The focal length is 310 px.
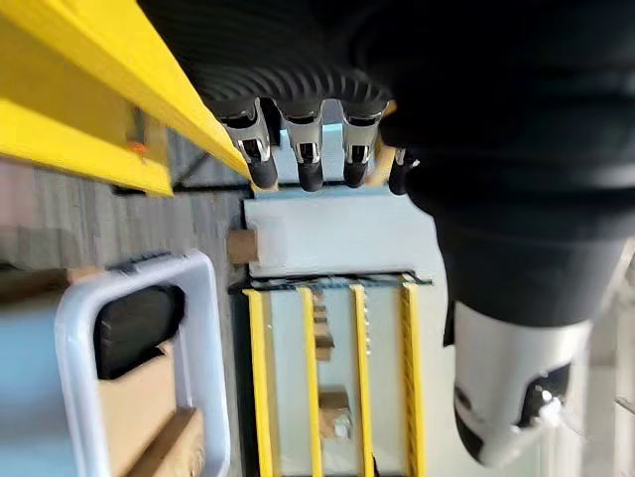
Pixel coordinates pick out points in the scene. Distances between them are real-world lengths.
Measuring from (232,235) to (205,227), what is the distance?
0.805ft

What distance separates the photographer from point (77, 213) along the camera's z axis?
775 mm

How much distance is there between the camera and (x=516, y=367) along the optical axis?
0.232 feet

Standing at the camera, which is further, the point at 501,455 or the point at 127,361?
the point at 127,361

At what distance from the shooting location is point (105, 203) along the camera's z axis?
0.86 m

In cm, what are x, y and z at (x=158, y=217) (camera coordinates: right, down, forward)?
(-57.6, -14.1, 108.2)

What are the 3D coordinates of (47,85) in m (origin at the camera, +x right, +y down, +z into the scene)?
(-0.462, -0.286, 0.514)

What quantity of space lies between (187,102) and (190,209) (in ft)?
3.24

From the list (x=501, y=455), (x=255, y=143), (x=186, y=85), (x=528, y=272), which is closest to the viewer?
(x=528, y=272)

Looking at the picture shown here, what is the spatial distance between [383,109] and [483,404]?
0.11 m

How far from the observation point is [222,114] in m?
0.11

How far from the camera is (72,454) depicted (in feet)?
1.02

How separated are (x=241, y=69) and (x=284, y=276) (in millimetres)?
1823

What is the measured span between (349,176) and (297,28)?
121 mm

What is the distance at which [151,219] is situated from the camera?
105.2cm

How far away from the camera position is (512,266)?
2.40 inches

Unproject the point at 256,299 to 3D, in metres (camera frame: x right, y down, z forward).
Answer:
(-0.375, 0.230, 1.707)

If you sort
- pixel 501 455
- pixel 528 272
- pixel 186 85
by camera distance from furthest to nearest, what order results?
pixel 186 85 > pixel 501 455 > pixel 528 272

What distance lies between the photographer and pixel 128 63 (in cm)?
26.6

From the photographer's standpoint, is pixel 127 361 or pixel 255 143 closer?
pixel 255 143

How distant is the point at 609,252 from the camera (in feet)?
0.18

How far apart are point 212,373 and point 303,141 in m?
0.61
